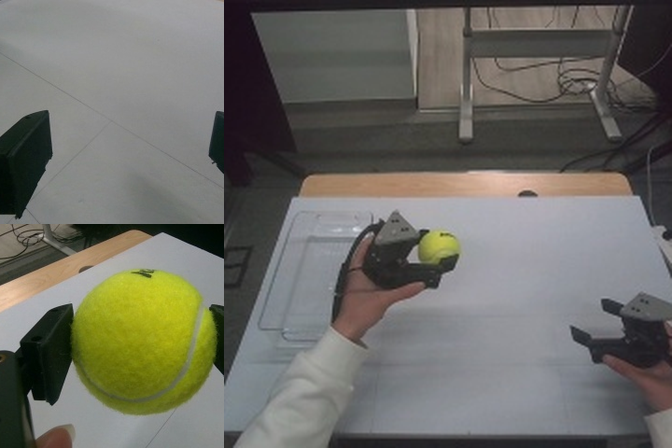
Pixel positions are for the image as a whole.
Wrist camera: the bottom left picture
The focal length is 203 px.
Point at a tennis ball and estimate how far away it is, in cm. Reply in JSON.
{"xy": [142, 340], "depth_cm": 5.9}
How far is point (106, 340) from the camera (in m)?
0.062
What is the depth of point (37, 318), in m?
0.321
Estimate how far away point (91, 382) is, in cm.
7.3
